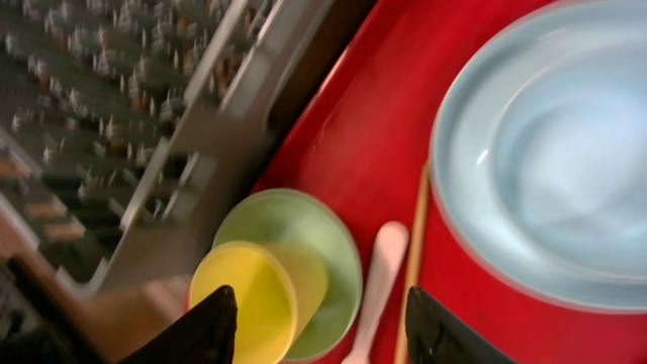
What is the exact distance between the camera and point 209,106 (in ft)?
0.695

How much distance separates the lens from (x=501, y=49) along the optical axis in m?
0.213

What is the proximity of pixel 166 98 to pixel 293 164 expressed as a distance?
0.518 feet

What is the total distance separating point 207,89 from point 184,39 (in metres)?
0.148

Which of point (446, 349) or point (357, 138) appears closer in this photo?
point (446, 349)

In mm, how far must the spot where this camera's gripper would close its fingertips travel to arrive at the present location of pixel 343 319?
150

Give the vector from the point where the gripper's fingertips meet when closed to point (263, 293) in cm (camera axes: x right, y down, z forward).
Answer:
(-3.7, 3.9, 11.9)

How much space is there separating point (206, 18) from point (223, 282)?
0.786 ft

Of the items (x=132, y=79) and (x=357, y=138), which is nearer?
(x=357, y=138)

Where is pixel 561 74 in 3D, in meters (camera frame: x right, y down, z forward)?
(0.157, -0.070, 0.211)

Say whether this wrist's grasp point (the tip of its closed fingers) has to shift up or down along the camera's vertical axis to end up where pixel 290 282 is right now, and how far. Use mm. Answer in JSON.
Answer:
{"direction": "down", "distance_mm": 23}

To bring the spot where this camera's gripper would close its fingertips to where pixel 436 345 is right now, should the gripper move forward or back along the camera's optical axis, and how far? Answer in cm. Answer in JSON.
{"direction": "back", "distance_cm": 2.4}

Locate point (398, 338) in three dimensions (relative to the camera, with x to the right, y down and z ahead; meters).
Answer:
(0.058, 0.116, 0.242)

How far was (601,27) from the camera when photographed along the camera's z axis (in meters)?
0.199

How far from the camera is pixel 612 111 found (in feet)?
0.661

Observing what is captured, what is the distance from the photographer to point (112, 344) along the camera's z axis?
349mm

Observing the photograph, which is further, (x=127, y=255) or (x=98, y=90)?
(x=98, y=90)

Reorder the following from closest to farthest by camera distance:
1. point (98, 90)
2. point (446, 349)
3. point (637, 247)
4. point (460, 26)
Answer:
point (446, 349), point (637, 247), point (460, 26), point (98, 90)

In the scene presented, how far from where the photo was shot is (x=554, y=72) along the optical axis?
8.35 inches

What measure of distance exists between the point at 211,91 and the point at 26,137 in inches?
10.99

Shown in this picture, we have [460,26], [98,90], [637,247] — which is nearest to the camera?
[637,247]

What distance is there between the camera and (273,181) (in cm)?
28.3

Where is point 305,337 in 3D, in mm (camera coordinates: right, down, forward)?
(-10, 110, 231)

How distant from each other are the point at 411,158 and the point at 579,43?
0.410ft

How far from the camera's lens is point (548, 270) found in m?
0.207

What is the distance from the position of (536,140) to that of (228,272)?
0.218m

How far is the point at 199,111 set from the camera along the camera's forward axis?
207mm
